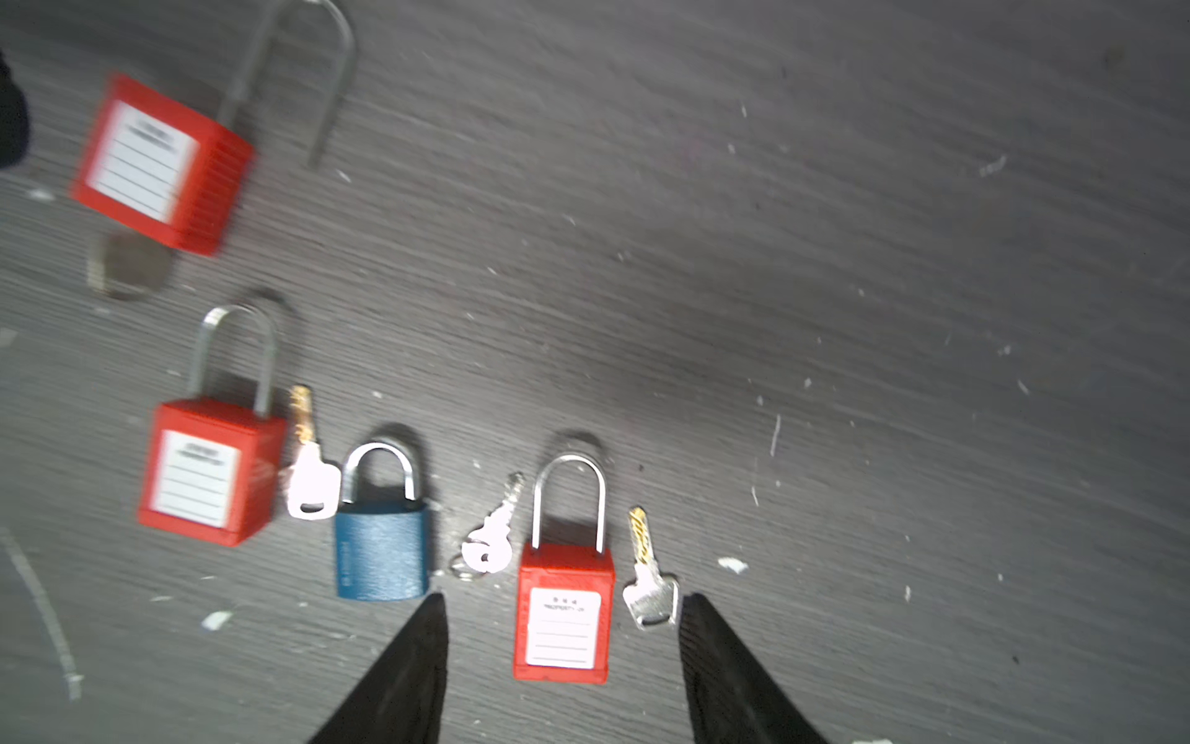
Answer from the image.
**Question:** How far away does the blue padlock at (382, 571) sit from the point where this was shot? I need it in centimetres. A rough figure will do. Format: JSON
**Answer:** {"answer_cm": 17}

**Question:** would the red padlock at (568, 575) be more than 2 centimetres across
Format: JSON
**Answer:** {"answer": true}

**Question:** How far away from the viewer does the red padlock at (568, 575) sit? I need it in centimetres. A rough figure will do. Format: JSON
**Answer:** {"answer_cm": 16}

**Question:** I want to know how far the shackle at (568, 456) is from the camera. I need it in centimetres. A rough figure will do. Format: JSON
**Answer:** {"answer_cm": 18}

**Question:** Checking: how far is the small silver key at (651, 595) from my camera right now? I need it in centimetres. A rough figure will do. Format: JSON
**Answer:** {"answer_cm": 18}

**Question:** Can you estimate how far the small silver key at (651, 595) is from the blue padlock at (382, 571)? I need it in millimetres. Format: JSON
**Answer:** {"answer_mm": 114}

